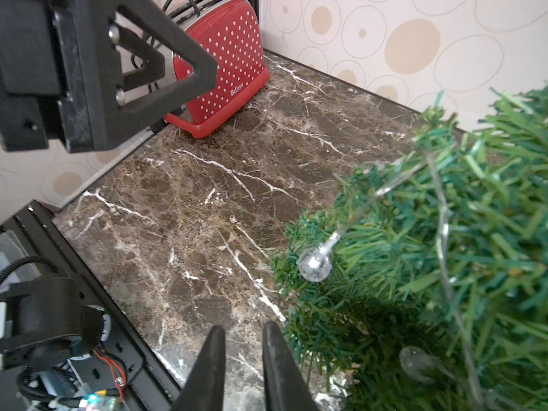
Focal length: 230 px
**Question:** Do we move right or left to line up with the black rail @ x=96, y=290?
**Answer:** left

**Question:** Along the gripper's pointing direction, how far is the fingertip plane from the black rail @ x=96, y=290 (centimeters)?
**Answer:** 22.9 cm

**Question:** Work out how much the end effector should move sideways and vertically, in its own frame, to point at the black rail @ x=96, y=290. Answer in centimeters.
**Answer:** left: 25.8 cm; down: 21.5 cm

